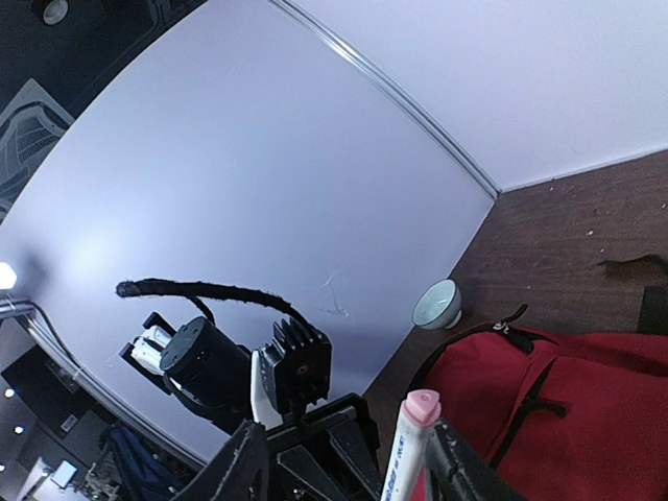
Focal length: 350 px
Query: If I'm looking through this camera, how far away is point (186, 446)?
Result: That's 69.1 cm.
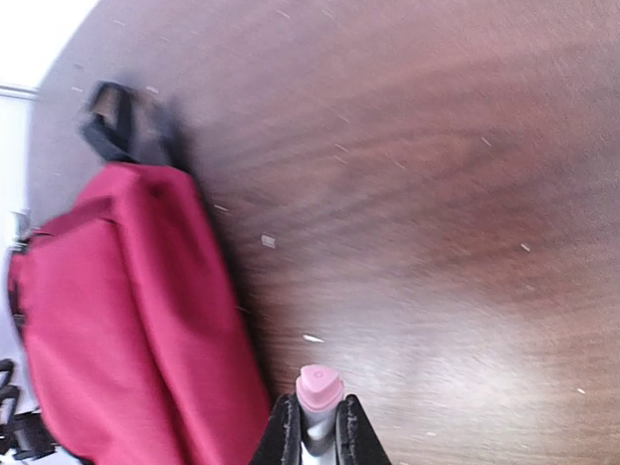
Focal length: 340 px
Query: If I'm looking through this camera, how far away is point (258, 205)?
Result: That's 22.0 cm.
